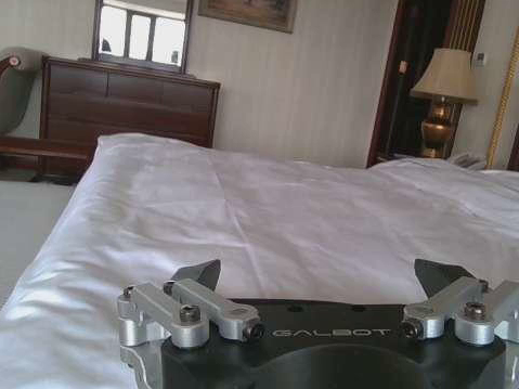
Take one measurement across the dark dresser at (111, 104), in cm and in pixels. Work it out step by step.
Real size ≈ 114.6 cm
Endpoints: (42, 96), (214, 116)
Size in pixels = √((214 - 42)² + (116 - 96)²) = 173 px
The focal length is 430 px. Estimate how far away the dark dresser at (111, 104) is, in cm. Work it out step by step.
Distance = focal length · real size / size in pixels = 430 · 114.6 / 173 = 284.8 cm
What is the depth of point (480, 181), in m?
1.563
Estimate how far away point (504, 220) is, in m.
1.259
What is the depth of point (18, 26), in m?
3.105
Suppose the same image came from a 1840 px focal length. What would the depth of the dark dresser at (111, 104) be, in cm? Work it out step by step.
Distance = focal length · real size / size in pixels = 1840 · 114.6 / 173 = 1218.9 cm
